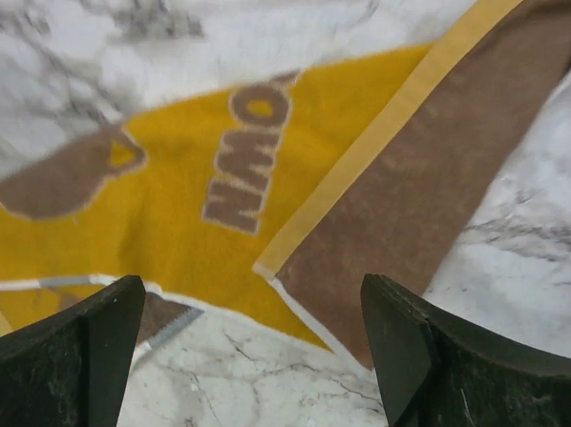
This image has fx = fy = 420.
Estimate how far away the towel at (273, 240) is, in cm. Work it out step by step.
True size ≈ 16.6 cm
Opposite edges: (223, 90), (308, 343)
Size in pixels = √((308 - 223)² + (343 - 90)²) = 267 px
Distance from the camera = focal length × true size / size in pixels = 420 × 16.6 / 267 = 26.1 cm
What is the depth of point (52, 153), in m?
0.300
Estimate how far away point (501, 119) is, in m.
0.209
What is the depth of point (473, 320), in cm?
23.5
